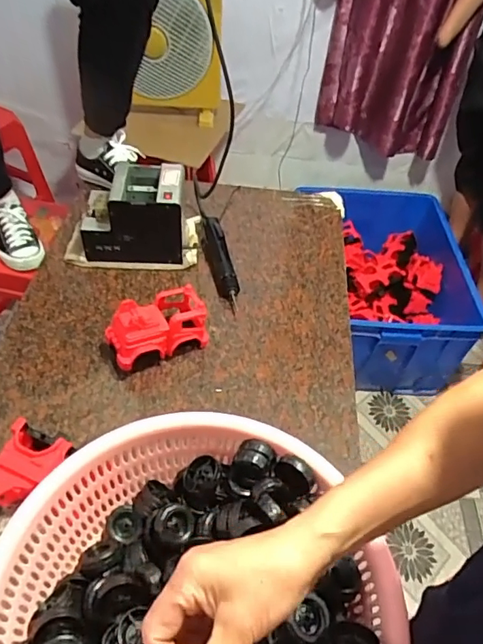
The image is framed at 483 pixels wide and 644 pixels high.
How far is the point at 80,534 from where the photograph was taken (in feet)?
1.886

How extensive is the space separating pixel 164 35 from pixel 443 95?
0.913 meters

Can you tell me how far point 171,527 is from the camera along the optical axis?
55.7cm

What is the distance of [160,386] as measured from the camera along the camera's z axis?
76.6 cm

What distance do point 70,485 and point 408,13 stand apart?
5.701 ft

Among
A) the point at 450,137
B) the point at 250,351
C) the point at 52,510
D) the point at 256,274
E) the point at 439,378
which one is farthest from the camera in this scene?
the point at 450,137

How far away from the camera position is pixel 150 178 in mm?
922

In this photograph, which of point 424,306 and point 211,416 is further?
point 424,306

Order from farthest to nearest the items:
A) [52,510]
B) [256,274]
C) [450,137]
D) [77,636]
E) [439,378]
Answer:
[450,137] → [439,378] → [256,274] → [52,510] → [77,636]

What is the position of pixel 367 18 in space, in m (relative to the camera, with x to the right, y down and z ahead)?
(0.382, -0.923, 1.515)

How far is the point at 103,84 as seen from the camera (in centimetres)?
93.2

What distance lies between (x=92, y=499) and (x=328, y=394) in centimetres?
37.9

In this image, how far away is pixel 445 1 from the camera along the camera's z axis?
1459 millimetres

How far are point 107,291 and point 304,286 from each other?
1.176 ft

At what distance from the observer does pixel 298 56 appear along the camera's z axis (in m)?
1.677

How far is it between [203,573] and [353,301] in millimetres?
1330

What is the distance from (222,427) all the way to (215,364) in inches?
9.09

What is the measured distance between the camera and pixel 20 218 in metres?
1.151

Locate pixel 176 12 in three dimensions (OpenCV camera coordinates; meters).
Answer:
(-0.166, -0.789, 1.269)

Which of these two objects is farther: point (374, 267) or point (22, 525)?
point (374, 267)

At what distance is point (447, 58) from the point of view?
1551 millimetres

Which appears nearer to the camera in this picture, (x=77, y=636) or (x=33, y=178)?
(x=77, y=636)

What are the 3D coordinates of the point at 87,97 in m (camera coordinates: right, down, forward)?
(-0.291, -0.424, 0.940)
